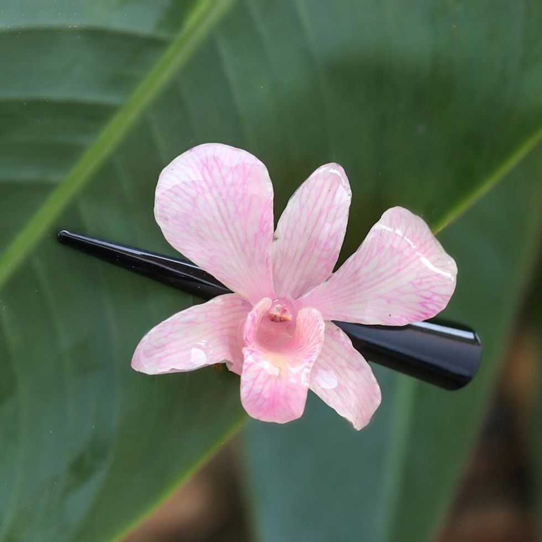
**Kindly provide the distance between the hairpin shaft seen at (376, 342) and the pink veined petal seen at (220, 215). (in cm) No need to be exact. Leave out the unit.**
5

**How wide must the gripper open to fit around the orchid hair clip seen at (294, 289) (cm)? No need to be exact. Leave out the unit.**
5

**What's the distance from my viewpoint to the orchid hair clip seen at (294, 289) (cm)? No need to be exact. Leave out the unit.**
21

**Need depth of the pink veined petal seen at (220, 215) from the camera. (in cm) No need to be exact. Leave out the unit.**
20

**Can the hand, opened 1 cm, get around the pink veined petal seen at (220, 215)? Yes or no?**
no

**How long is the hairpin shaft seen at (376, 342) from one end to the other (cm)? No need to be exact. Leave out the unit.**
10

